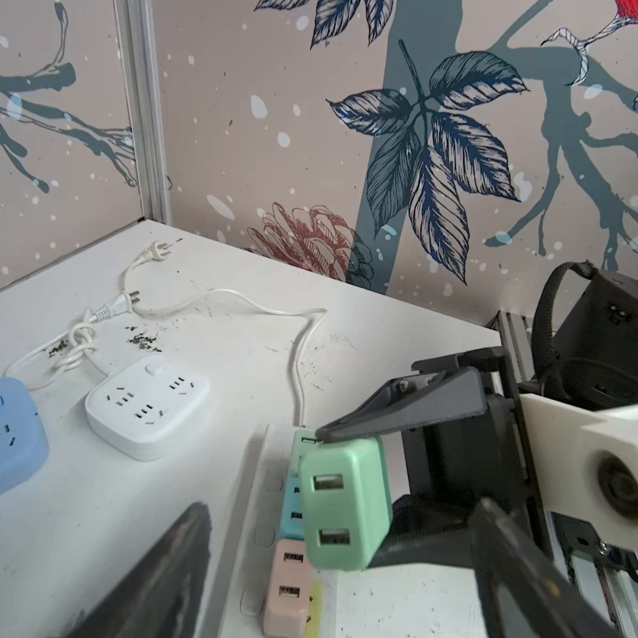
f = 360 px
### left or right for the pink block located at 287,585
Left.

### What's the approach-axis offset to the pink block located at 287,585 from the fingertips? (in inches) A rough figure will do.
Approximately 3 in.

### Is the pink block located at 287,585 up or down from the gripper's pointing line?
Down.

